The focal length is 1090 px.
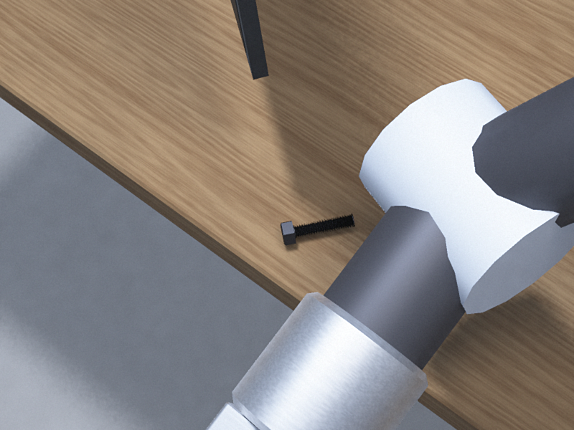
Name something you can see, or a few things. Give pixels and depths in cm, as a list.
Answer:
- bolt [313,227]: 60.5 cm

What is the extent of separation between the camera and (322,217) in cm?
61.7

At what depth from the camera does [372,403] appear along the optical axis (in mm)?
412

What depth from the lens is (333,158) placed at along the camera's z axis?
2.078ft

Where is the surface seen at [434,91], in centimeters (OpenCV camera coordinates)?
(5.8, -4.9, 43.3)

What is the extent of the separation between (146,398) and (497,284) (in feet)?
3.489

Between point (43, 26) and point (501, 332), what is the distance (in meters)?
0.343

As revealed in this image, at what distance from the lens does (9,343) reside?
1489mm

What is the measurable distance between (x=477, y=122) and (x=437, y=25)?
0.256m

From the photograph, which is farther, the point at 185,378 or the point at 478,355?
the point at 185,378

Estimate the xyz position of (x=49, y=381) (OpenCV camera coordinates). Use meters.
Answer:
(-0.318, 0.223, 1.460)

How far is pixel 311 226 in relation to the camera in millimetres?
605

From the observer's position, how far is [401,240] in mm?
424

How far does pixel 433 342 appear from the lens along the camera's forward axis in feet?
1.401

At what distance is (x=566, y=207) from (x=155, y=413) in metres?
1.093

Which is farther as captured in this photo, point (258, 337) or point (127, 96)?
point (258, 337)

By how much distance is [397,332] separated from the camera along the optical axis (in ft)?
1.371

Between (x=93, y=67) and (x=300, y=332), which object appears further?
(x=93, y=67)
